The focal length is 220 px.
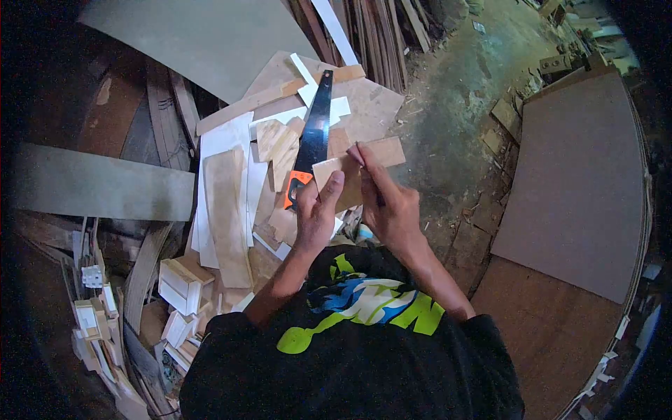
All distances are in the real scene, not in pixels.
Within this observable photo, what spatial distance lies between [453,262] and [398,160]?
3.496 ft

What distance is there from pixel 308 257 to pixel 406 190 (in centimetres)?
16.7

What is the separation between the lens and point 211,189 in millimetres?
624

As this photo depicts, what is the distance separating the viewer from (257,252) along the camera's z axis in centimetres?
67.3

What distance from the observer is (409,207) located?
0.249 meters

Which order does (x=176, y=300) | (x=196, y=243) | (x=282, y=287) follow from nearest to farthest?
(x=282, y=287), (x=176, y=300), (x=196, y=243)

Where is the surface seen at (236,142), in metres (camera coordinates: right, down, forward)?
(-0.365, -0.240, 0.656)

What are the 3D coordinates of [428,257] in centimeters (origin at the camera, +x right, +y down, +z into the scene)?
(13.1, 6.8, 30.0)

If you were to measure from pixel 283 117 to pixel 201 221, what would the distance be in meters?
0.474

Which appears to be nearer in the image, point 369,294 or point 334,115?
point 369,294

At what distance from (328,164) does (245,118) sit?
0.567m

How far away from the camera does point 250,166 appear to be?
2.154 ft

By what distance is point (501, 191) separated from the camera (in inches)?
50.16

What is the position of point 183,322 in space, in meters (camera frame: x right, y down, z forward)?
(-0.556, 0.387, 0.526)

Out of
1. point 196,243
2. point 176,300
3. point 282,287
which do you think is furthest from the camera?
point 196,243

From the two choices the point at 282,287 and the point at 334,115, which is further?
the point at 334,115

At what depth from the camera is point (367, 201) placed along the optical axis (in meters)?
0.270

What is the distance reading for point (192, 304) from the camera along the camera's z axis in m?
0.578

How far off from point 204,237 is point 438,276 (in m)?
0.743

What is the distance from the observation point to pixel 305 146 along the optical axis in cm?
64.2

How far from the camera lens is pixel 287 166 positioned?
643mm

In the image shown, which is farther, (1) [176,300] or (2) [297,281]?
(1) [176,300]

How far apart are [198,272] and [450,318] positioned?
2.749 ft
